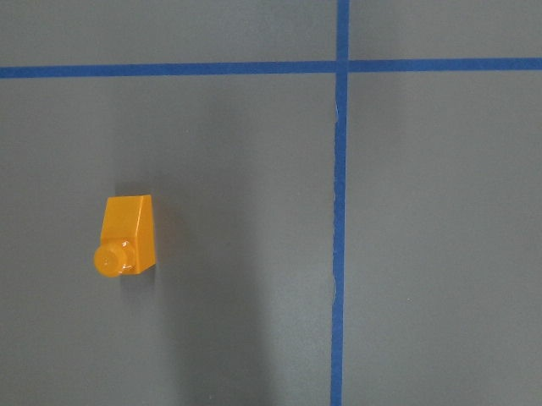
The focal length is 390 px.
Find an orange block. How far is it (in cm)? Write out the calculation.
Pixel: (124, 253)
Opposite edges: (101, 237), (154, 234)
Apparent size = sqrt((154 - 101)^2 + (237 - 234)^2) = 53 px
True size: about 4.4 cm
Distance from the camera = focal length * true size / apparent size = 390 * 4.4 / 53 = 32.4 cm
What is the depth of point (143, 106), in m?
0.341
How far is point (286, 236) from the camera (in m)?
0.343
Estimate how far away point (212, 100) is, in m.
0.337
